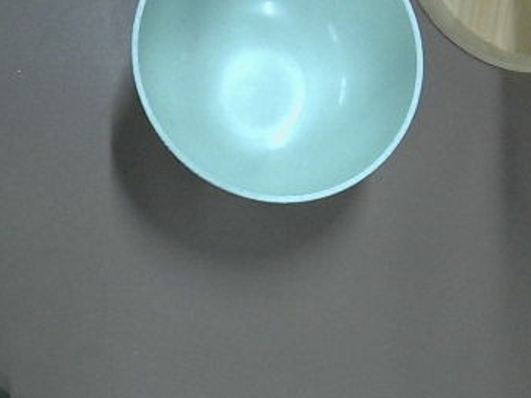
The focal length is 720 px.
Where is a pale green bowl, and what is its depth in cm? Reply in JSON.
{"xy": [278, 46], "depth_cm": 37.1}
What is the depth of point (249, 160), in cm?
36.0
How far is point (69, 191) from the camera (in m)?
0.360
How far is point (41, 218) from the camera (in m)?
0.357
